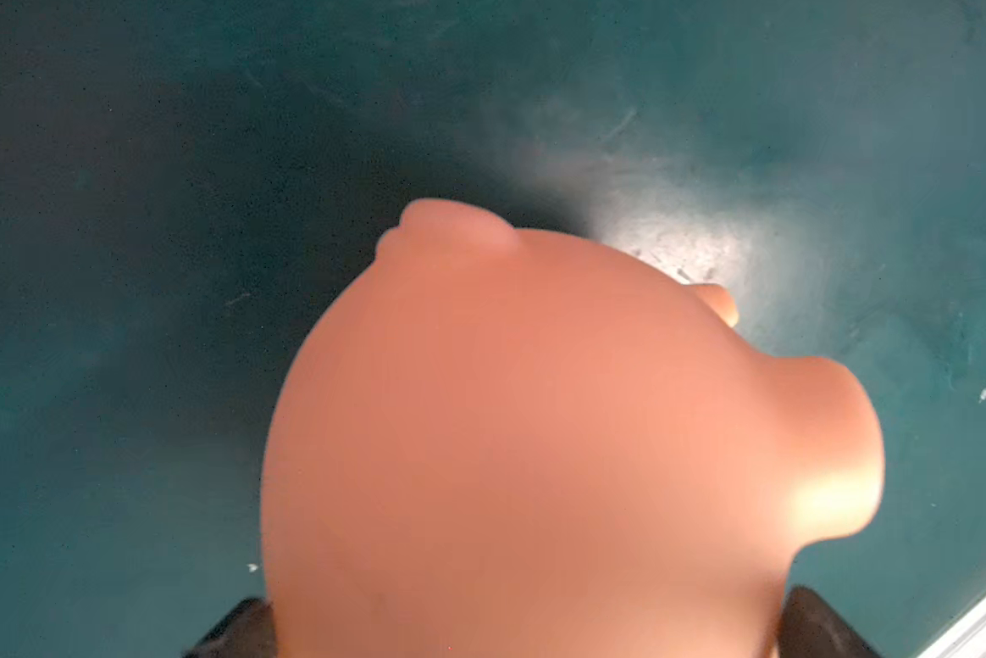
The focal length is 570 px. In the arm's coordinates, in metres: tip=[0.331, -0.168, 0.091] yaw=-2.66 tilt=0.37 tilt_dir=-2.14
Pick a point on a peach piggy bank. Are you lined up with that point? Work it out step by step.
Peach piggy bank: pixel (553, 479)
Where the gripper would land: (526, 585)
Error right in the picture ≈ 0.002 m
Error up in the picture ≈ 0.024 m
Picture right, in the arm's axes = (cos(yaw), sin(yaw)) = (cos(-2.66), sin(-2.66)) = (-0.886, -0.463)
Picture up, in the arm's axes = (-sin(yaw), cos(yaw)) = (0.463, -0.886)
Move = error right × picture right + error up × picture up = 0.002 × (-0.886, -0.463) + 0.024 × (0.463, -0.886) = (0.009, -0.022) m
New position = tip + move = (0.331, -0.168) + (0.009, -0.022) = (0.340, -0.190) m
Distance to move = √(0.009² + (-0.022)²) = 0.024 m
Lined up (within 0.02 m)? 0.024 ≥ 0.02, so no
